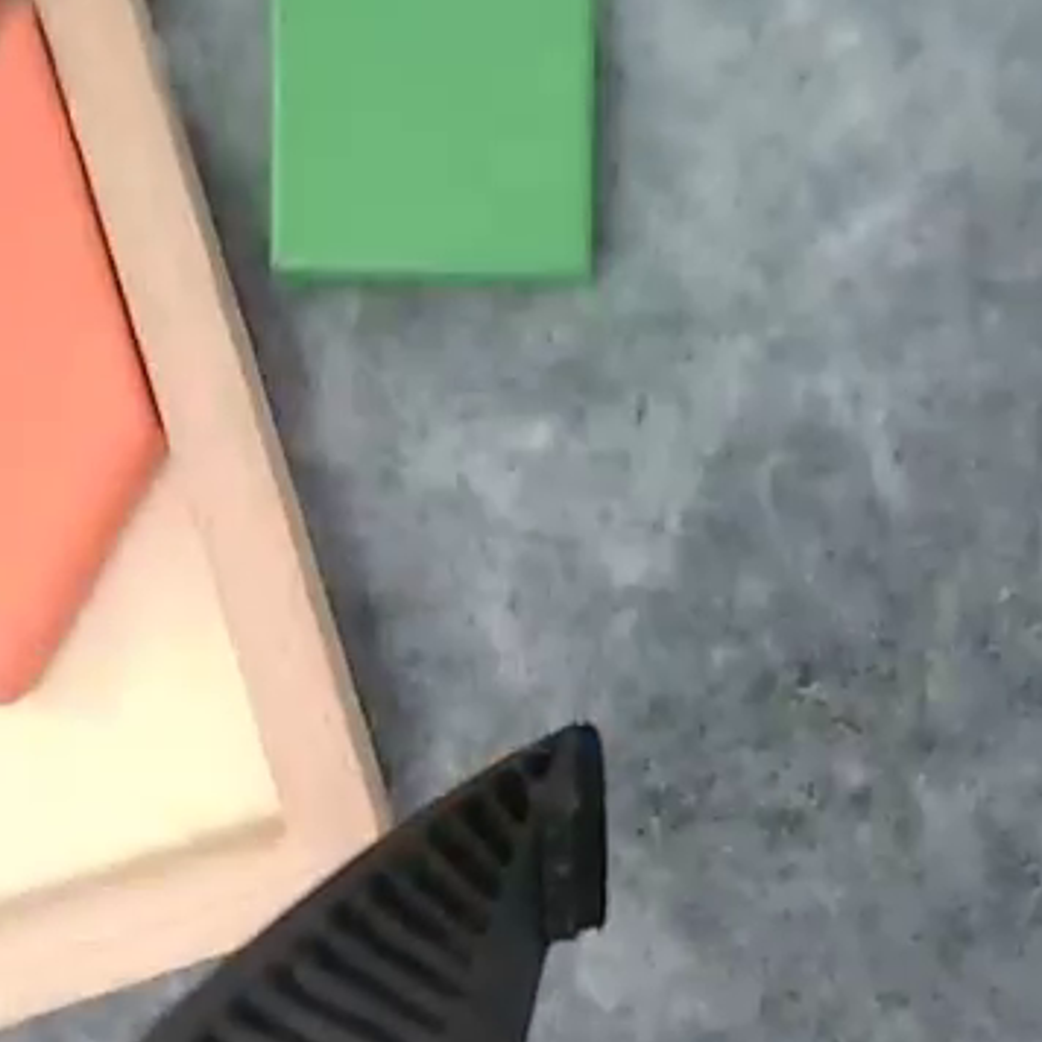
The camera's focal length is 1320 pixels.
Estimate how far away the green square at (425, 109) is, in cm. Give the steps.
Physical span ≈ 3.6 cm
Edges: (270, 109), (598, 109)
Span in pixels = 598 − 270 = 328 px
Depth = focal length × physical span ÷ span in pixels = 1320 × 3.6 ÷ 328 = 14.5 cm
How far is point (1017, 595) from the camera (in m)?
0.160
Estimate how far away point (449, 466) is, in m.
0.155
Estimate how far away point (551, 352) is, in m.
0.156
